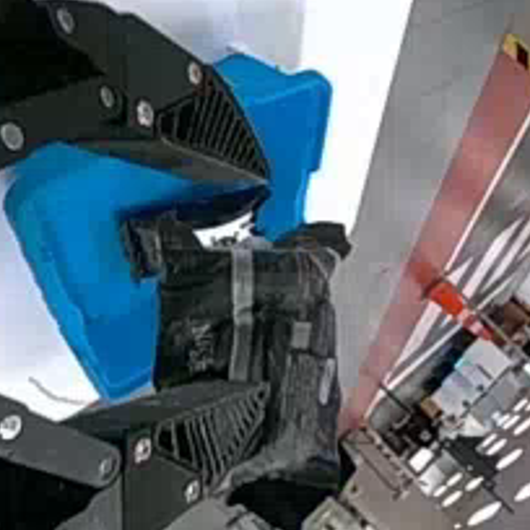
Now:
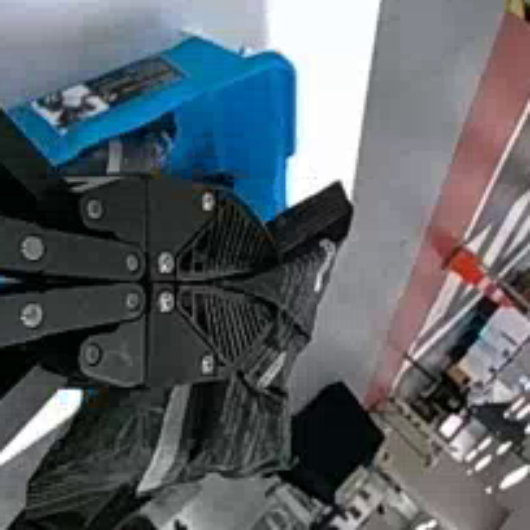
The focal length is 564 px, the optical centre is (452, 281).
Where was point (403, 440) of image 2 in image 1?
[374, 471]
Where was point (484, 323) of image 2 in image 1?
[460, 355]
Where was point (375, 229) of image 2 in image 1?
[359, 256]
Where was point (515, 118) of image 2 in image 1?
[501, 155]
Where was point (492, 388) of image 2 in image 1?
[464, 422]
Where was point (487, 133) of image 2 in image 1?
[473, 169]
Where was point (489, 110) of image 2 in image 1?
[477, 145]
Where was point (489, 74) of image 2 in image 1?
[479, 110]
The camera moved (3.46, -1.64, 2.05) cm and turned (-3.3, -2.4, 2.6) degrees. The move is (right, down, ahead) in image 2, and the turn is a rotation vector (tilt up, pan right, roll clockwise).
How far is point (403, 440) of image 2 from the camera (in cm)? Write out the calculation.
Same point in image 1: (374, 471)
Lens distortion: small
Without the rotation = (374, 471) rotated by (3.3, 2.4, -2.6) degrees = (407, 437)
Shift in x = 407 - 403 = 4 px, too small to triangulate
Depth ~ 831.7 cm
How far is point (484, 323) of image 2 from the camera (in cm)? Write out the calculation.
Same point in image 1: (460, 355)
Lens distortion: small
Without the rotation = (460, 355) rotated by (3.3, 2.4, -2.6) degrees = (486, 321)
Shift in x = 486 - 484 = 2 px, too small to triangulate
Depth ~ 982.9 cm
